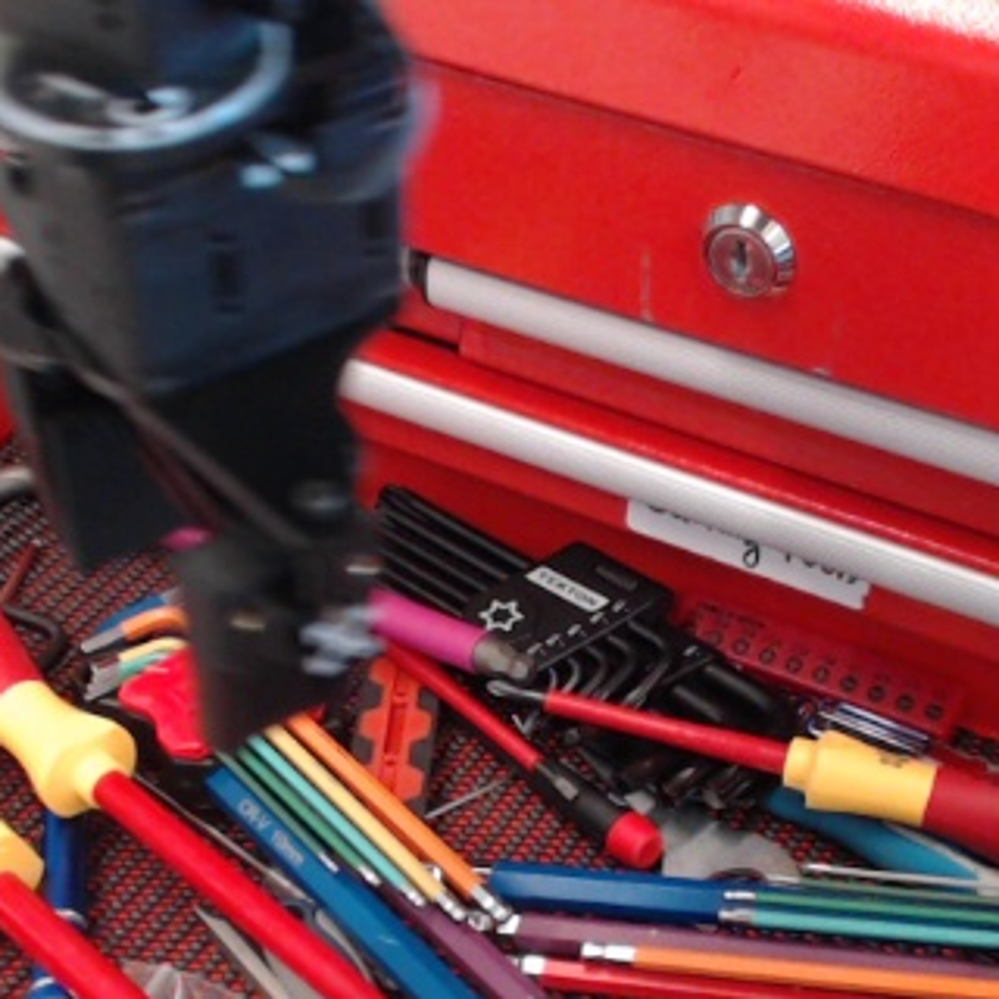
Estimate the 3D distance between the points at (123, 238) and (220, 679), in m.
0.06
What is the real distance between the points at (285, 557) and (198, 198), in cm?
4.8
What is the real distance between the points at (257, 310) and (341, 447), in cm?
2.3
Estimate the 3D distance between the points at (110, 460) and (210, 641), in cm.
6.4
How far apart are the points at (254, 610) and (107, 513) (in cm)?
7.9
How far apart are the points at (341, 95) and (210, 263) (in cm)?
2.7
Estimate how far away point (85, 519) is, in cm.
32.0
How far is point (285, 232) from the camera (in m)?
0.25
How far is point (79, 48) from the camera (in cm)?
22.5
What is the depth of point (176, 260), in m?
0.24
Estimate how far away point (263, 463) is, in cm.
25.2
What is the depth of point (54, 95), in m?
0.23
